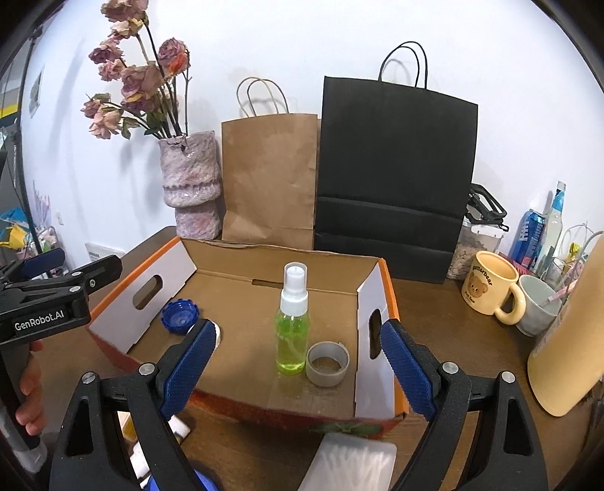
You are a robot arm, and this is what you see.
(1) Which would survive longer if the image were gradually cropped from the right: the yellow bear mug or the green spray bottle at column 292, row 321?
Solution: the green spray bottle
(2) If objects are stored in an array ordered by image column, with index 0 at the left, which gets index 0: the green spray bottle at column 292, row 321 or the yellow bear mug?
Solution: the green spray bottle
(3) Suppose the image is cut down the middle and the two halves trade places. Would the black paper bag at column 399, row 147 then sit in the left-hand half?
Solution: yes
